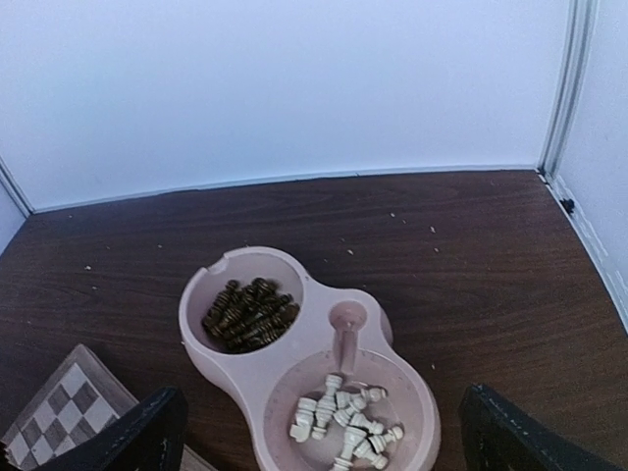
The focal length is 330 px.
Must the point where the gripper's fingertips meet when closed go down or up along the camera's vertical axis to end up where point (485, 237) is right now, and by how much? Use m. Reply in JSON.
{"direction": "up", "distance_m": 0.048}

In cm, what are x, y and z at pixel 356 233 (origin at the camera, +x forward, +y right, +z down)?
(43.1, 4.9, 0.0)

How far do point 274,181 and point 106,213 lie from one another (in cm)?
33.7

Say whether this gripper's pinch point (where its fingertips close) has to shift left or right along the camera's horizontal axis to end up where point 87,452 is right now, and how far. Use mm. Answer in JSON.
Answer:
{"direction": "left", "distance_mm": 54}

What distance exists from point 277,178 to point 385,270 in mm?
267

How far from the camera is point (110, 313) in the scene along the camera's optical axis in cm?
37.7

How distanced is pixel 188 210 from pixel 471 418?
0.51 m

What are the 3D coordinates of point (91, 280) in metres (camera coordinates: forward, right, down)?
(0.425, -0.348, 0.073)

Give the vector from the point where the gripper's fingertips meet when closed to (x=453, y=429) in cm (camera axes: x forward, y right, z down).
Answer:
(14.9, 11.7, 11.8)

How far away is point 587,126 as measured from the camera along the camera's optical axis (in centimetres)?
39.1

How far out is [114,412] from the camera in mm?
255

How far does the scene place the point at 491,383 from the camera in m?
0.26

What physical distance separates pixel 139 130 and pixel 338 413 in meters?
0.54

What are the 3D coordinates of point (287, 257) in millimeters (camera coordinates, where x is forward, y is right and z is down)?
(344, -32, 26)

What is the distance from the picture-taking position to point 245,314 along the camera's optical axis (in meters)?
0.34

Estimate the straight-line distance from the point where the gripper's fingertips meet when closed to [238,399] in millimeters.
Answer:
193

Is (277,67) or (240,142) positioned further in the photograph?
(240,142)

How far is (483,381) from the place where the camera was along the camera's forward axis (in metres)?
0.27

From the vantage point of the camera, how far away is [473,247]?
1.268ft

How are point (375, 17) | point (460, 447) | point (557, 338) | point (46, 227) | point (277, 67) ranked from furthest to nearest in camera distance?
point (46, 227), point (277, 67), point (375, 17), point (557, 338), point (460, 447)

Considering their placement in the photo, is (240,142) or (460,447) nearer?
(460,447)

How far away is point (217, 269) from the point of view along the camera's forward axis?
1.169 feet

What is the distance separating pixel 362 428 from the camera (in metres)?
0.24

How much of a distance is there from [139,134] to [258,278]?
365 mm

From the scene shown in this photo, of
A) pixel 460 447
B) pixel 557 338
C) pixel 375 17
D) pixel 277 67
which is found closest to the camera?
pixel 460 447

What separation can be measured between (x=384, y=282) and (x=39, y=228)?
2.380 ft

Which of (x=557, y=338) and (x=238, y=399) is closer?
(x=238, y=399)
